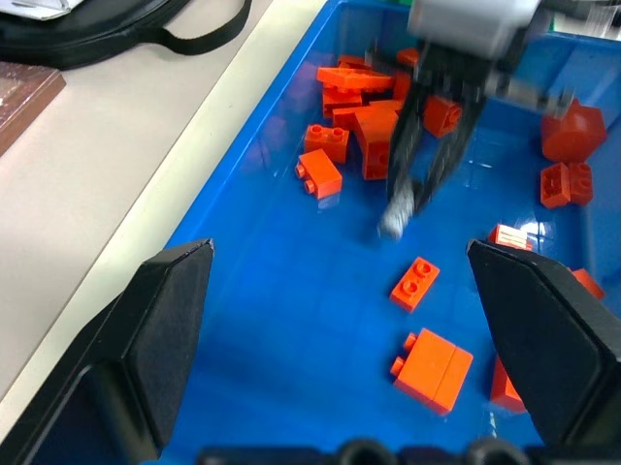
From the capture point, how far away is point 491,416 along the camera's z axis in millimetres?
178

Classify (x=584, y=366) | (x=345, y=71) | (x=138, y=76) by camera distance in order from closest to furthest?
(x=584, y=366) → (x=345, y=71) → (x=138, y=76)

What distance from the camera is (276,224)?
0.24 m

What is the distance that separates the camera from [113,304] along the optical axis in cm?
7.0

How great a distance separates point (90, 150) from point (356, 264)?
0.21 metres

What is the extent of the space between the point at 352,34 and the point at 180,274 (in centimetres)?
28.8

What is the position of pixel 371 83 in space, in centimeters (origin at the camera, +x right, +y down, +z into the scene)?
(4.5, -11.0, 27.8)

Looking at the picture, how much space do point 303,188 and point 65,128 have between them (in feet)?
0.62

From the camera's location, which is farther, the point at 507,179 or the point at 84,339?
the point at 507,179

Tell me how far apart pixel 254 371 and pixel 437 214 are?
0.14 m

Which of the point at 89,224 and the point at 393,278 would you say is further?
the point at 89,224

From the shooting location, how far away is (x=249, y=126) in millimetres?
209

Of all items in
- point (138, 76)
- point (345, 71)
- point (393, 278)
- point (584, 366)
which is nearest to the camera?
point (584, 366)

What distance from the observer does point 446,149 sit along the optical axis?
0.684 ft

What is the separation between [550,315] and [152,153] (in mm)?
270

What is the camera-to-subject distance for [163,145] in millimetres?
281

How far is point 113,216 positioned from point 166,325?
20.4cm

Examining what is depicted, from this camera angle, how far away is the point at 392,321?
0.20m

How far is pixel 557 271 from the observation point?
0.07 metres

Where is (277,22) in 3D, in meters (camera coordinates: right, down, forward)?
(-0.031, -0.207, 0.372)

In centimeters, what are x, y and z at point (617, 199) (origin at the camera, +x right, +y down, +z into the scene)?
(17.6, -2.0, 21.6)

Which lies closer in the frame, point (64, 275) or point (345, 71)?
point (64, 275)

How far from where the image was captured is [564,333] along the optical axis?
0.07 meters
